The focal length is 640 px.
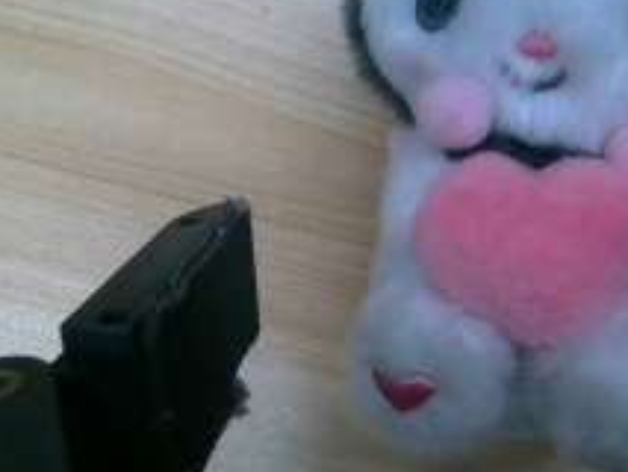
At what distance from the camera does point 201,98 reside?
5.31 inches

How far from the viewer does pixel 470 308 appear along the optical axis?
79 mm

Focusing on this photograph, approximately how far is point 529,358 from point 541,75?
37mm

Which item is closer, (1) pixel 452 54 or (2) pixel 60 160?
(1) pixel 452 54

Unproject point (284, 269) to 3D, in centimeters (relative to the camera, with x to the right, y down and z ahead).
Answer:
(-0.5, 0.7, 13.2)

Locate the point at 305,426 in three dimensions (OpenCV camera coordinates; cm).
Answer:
(-0.1, 3.8, 13.1)

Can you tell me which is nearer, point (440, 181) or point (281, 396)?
point (440, 181)

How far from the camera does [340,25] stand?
0.13 meters

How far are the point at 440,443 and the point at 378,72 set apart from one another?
5.5 centimetres

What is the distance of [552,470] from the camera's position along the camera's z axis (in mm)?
123

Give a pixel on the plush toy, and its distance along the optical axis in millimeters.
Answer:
[561, 160], 80 millimeters

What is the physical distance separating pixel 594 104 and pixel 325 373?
0.248 feet

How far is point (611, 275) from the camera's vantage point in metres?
0.07

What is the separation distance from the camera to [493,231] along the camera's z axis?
0.08 m

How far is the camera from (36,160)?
14.0cm

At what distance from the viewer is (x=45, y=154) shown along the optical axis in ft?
0.46
